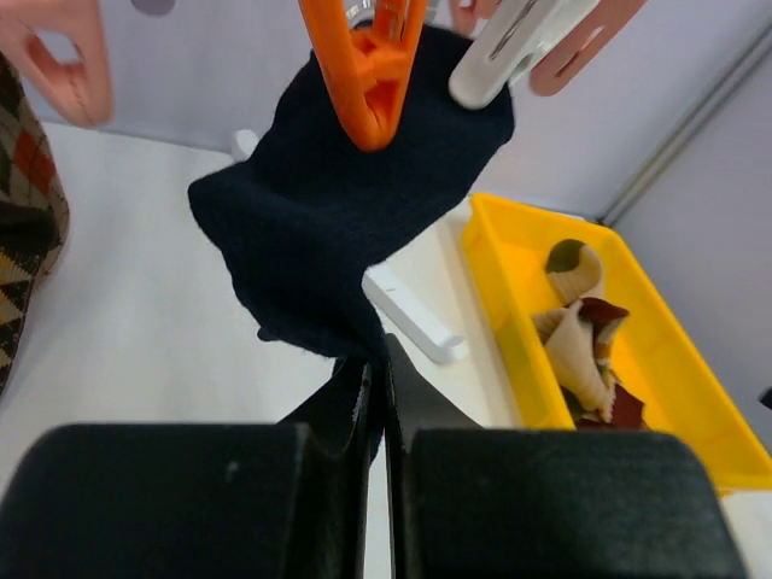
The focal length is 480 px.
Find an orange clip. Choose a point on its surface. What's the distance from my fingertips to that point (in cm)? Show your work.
Where the fingertips would meet: at (376, 350), depth ≈ 14.9 cm
Orange clip: at (366, 63), depth ≈ 10.1 cm
Forward = object depth − fingertip depth = 10.1 − 14.9 = -4.8 cm
Right of the fingertips ≈ -0.1 cm
Down from the fingertips ≈ -6.7 cm
Distance = √(forward² + right² + down²) = √((-4.8)² + (-0.1)² + (-6.7)²) = 8.2 cm
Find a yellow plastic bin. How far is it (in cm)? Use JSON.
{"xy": [510, 235], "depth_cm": 64.5}
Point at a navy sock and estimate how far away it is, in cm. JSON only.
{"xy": [315, 210], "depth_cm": 11.7}
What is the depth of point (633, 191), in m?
0.83
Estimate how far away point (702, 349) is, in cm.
72.6
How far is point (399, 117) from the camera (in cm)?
12.7
